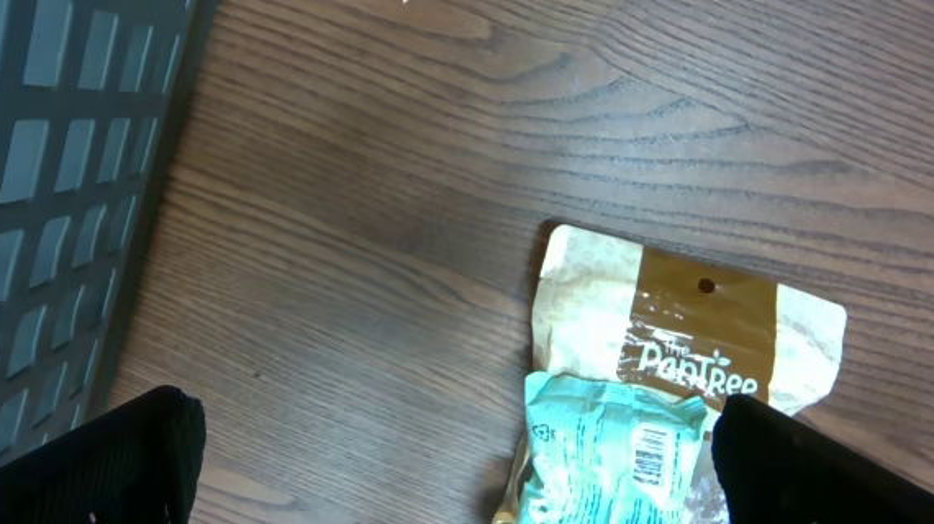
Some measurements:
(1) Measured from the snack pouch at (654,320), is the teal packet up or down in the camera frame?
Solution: down
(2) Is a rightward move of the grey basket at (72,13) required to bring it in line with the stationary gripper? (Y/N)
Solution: Y
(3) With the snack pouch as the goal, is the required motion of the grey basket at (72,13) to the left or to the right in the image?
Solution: right
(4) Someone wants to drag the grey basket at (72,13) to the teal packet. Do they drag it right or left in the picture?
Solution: right
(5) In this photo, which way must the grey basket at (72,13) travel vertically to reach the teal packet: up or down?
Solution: down
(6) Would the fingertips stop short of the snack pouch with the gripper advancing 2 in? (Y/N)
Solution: Y
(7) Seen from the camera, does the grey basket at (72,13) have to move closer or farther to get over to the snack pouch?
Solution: farther
